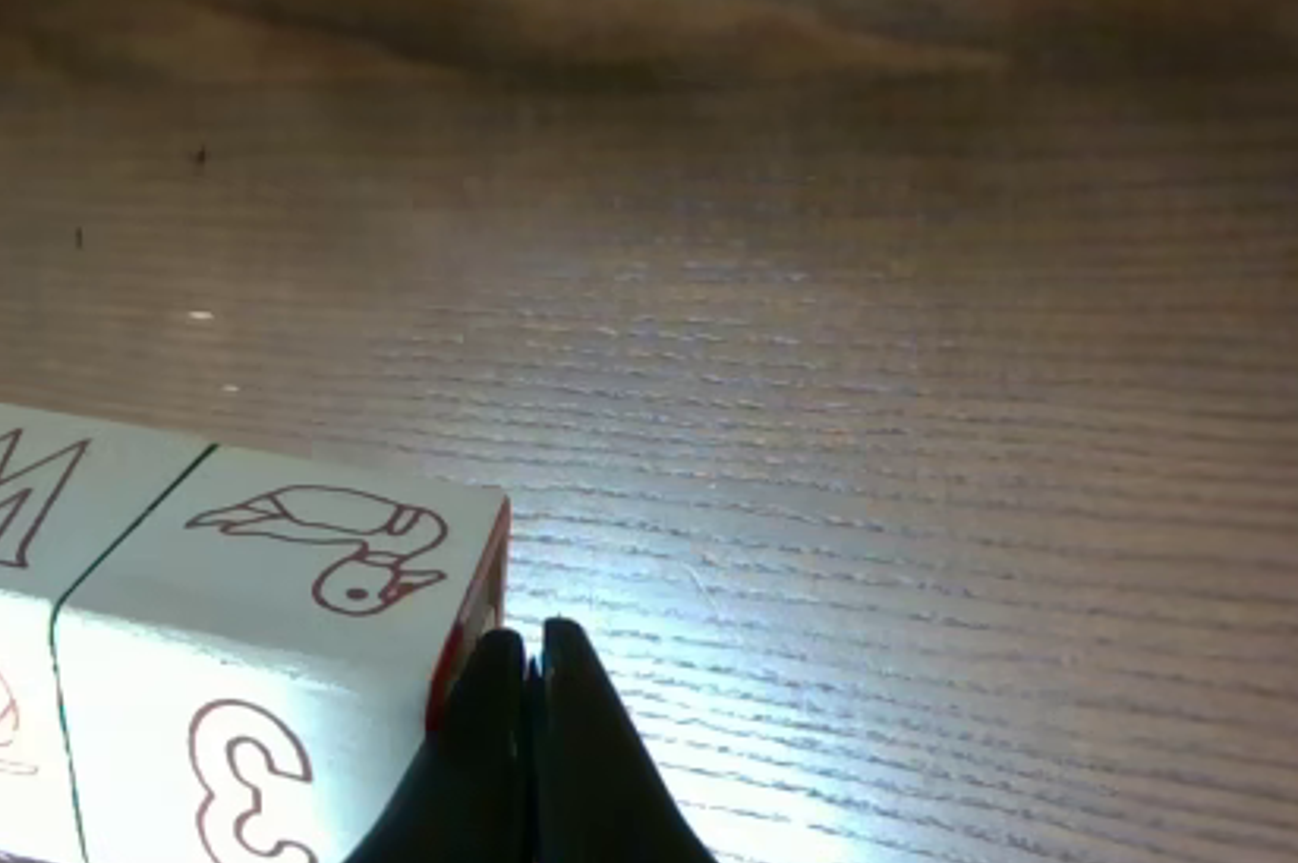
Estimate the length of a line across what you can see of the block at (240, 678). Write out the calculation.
Real size ≈ 3.0 cm
Edge pixels: (57, 649), (433, 709)
Size in pixels = √((433 - 57)² + (709 - 649)²) = 381 px
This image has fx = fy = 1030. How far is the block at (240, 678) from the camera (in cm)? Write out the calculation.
Depth = focal length × real size / size in pixels = 1030 × 3.0 / 381 = 8.1 cm
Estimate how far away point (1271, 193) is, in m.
0.163
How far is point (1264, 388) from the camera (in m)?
0.164
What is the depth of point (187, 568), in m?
0.084
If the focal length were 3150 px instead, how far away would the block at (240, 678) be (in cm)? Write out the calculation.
Depth = focal length × real size / size in pixels = 3150 × 3.0 / 381 = 24.8 cm
